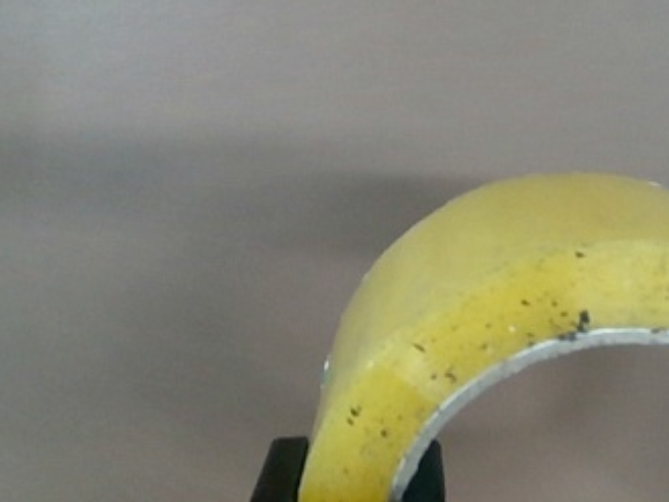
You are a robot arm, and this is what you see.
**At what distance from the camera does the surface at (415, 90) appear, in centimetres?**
About 26.4 centimetres.

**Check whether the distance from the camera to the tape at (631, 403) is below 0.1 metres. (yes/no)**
No.

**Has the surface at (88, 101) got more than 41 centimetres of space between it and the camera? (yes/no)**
No.

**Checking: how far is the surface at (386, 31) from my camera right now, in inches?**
About 10.4 inches.

